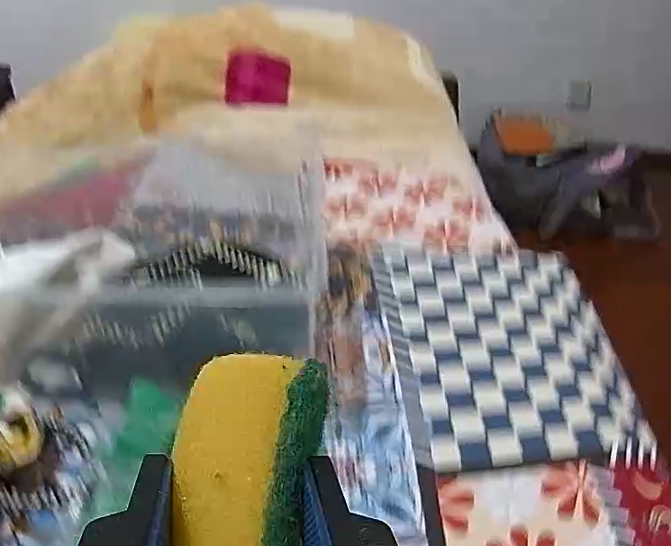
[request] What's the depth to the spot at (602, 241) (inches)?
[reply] Approx. 54.3 inches.
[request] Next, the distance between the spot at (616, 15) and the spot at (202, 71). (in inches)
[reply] Approx. 54.8 inches.
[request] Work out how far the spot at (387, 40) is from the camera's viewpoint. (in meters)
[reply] Approx. 0.785 meters.
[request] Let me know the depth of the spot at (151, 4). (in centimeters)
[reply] Approx. 136.8 centimeters.
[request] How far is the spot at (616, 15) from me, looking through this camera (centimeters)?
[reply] Approx. 143.1 centimeters.
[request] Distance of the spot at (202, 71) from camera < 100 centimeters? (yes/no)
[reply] Yes.
